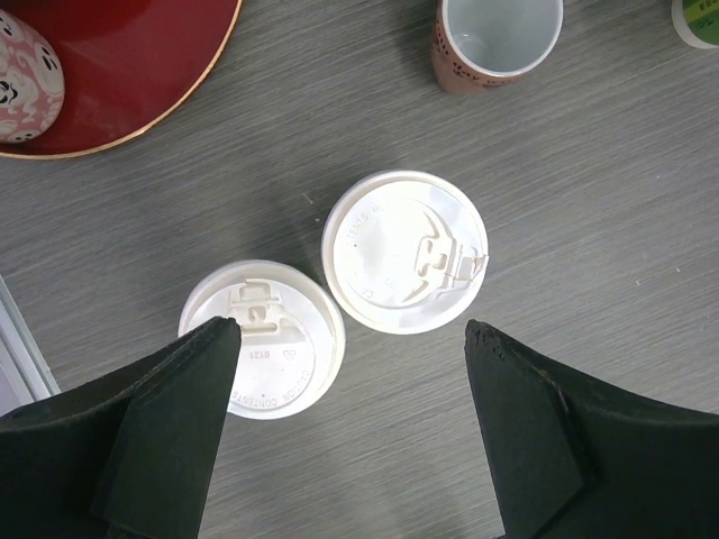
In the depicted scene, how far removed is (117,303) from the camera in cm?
34.4

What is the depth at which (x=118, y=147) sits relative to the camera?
0.33 metres

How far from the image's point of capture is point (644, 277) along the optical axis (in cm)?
35.8

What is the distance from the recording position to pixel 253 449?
14.40 inches

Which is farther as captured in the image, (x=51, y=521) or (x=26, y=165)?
(x=26, y=165)

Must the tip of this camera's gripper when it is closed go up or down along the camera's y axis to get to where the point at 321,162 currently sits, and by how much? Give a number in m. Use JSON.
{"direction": "up", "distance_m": 0.101}

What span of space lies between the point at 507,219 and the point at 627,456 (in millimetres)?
304

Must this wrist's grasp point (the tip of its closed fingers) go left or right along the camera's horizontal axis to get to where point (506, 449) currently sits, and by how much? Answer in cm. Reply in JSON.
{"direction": "right", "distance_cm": 3.9}

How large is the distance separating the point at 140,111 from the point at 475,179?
255mm

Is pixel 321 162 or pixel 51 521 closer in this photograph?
pixel 51 521

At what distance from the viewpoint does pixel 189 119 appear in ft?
1.07

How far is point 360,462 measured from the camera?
0.37m

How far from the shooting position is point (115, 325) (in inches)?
13.64

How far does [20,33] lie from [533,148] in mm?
356

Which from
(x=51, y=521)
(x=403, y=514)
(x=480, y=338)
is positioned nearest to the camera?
(x=51, y=521)

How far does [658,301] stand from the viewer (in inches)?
14.21

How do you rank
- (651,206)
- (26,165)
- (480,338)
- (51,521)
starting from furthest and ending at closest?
1. (651,206)
2. (26,165)
3. (480,338)
4. (51,521)

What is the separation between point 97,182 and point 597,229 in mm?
390

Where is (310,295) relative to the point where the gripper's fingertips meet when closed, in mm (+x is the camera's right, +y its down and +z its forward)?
(-22, -6, 80)

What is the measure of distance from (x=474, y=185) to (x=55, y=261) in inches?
12.98

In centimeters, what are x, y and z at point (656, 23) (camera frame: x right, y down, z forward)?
(22.4, -18.8, 33.0)

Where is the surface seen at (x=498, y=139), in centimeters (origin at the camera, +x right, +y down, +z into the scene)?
(10.6, -10.2, 33.8)

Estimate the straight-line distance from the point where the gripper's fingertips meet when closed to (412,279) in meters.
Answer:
0.09

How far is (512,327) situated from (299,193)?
0.20 meters

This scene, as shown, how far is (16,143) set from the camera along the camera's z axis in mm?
310

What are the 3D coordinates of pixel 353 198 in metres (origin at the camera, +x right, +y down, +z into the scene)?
(-0.004, -0.038, 0.229)

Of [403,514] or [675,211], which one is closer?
[675,211]
